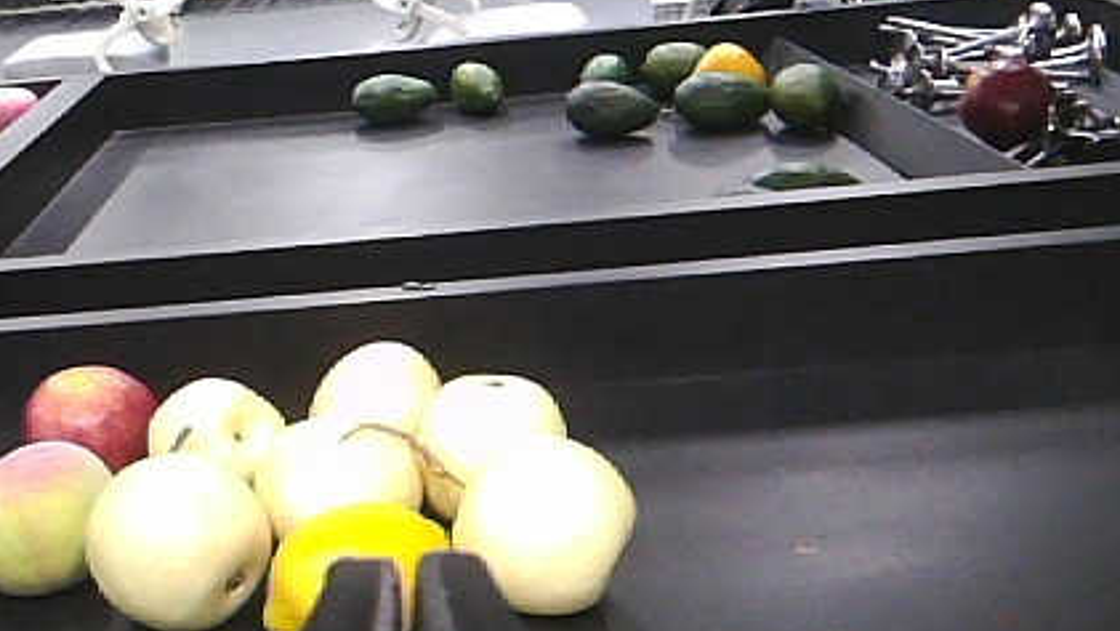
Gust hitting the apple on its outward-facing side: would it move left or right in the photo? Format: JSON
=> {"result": "right"}
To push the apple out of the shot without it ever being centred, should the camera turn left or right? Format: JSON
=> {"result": "right"}
